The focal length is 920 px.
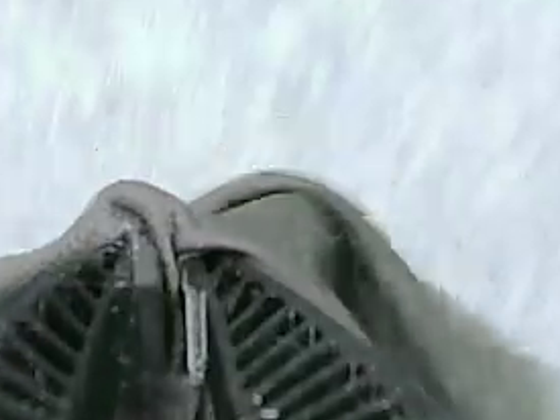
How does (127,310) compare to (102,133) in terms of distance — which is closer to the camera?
(127,310)

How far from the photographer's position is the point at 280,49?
0.938 feet

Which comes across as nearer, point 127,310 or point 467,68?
point 127,310

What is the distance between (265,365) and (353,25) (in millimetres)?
207

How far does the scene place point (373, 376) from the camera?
101 mm

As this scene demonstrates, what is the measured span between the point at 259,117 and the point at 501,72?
0.270ft

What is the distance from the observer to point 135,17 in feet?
0.916

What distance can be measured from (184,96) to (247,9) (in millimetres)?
39

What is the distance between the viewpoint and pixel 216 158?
0.876ft

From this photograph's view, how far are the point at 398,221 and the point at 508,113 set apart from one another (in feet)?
0.180

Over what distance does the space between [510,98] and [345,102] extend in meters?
0.054

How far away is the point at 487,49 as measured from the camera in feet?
0.991

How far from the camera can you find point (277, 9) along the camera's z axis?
0.292 metres

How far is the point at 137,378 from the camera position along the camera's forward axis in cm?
12.5

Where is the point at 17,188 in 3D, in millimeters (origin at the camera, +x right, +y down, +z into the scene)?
(-72, -6, 250)

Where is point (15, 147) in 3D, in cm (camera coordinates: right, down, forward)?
(-7.4, -1.7, 25.4)

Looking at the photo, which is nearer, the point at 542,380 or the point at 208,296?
the point at 208,296

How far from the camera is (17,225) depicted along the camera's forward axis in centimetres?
24.6

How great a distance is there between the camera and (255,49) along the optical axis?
0.284 metres

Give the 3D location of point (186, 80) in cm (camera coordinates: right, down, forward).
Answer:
(-2.8, -3.9, 27.5)
